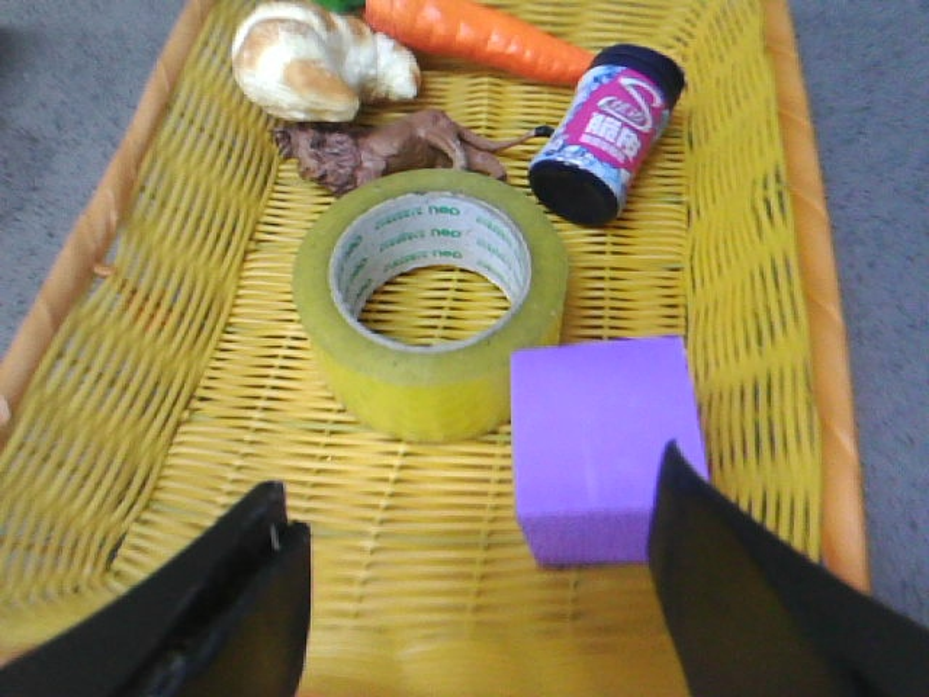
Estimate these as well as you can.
Input: After releasing the small can at x=610, y=131, which way in the camera image should the wrist move to get to the tape at x=433, y=302, right or left?
Output: left
Input: Say the purple block at x=606, y=445 is blown leftward. Does it drift toward the edge or the middle of the image?
Output: the middle
Input: If the photo were cut along a vertical line running between the carrot at x=479, y=38 and the bread roll at x=321, y=61, which piece would hold the carrot at x=479, y=38, the left or right one?
Output: right
